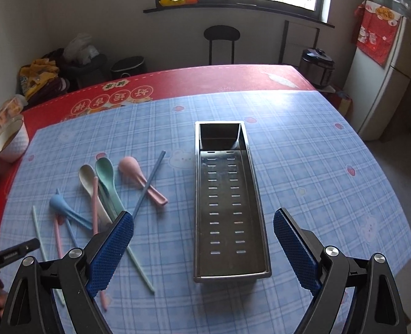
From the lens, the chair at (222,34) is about 41.4 inches away.
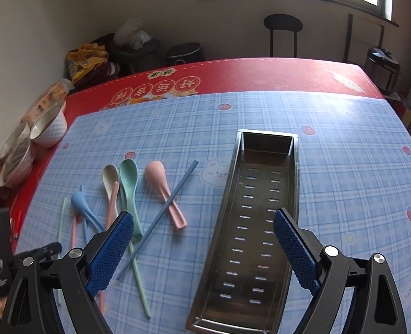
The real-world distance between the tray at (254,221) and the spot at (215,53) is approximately 48.5 inches.
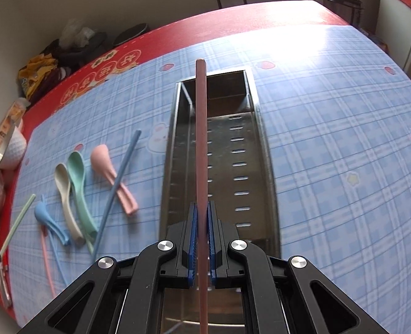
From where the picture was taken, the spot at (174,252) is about 2.9 inches away.
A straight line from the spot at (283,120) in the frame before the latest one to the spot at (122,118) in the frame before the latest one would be 15.2 inches long.
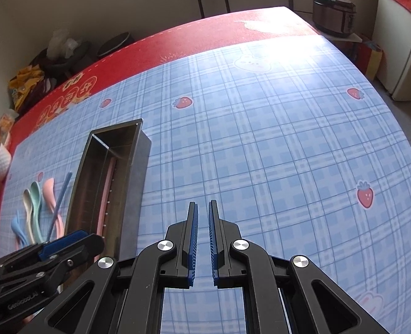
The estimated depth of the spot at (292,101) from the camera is 8.9 inches.
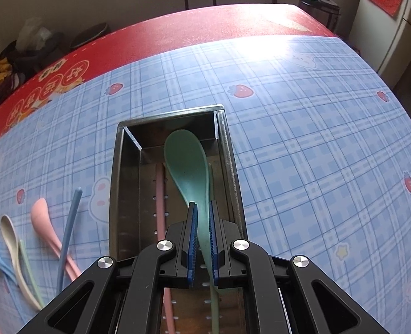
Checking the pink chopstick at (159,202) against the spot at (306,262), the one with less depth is the spot at (306,262).
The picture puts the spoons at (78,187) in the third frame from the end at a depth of 9.0 inches.
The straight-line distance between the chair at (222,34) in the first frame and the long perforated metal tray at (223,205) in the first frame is 47.7 inches.
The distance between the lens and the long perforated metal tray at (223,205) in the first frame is 11.9 inches.
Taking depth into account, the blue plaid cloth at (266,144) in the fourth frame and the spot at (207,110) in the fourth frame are 3.7 inches apart.
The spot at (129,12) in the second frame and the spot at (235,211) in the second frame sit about 54.9 inches from each other.
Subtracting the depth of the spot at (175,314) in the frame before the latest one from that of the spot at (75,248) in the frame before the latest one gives -1.4 inches.
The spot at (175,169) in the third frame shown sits 7.1 inches from the camera.
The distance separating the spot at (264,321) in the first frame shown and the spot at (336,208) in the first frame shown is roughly 9.2 inches.
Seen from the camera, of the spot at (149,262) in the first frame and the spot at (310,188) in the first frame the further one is the spot at (310,188) in the first frame.
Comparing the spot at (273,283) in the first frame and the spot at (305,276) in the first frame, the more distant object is the spot at (273,283) in the first frame.
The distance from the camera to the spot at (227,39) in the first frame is 42.2 inches.
